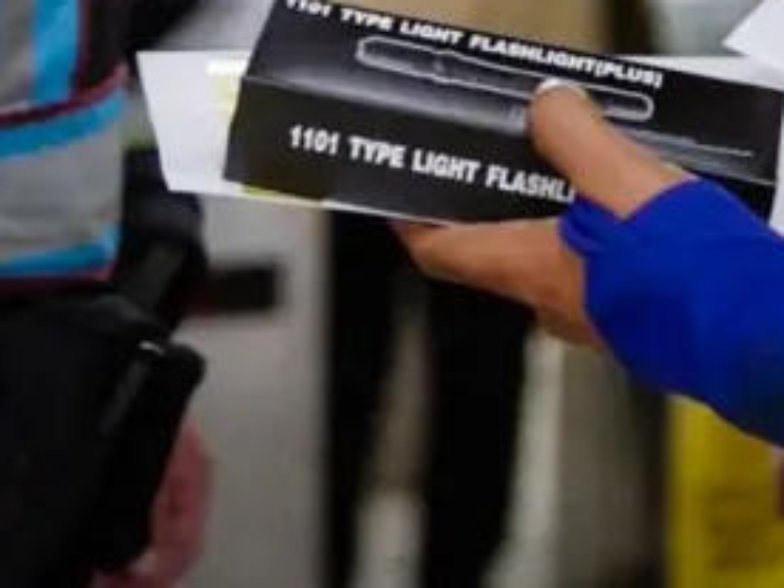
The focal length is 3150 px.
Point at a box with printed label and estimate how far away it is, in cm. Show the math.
Pixel: (464, 115)
Opposite edges: (237, 103), (776, 132)
Size in pixels = √((776 - 237)² + (132 - 103)²) = 540 px
Real size ≈ 16.2 cm
Distance from the camera = focal length · real size / size in pixels = 3150 · 16.2 / 540 = 94.5 cm
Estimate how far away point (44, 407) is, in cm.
108.1
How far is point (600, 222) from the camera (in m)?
0.887
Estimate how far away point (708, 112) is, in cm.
96.4
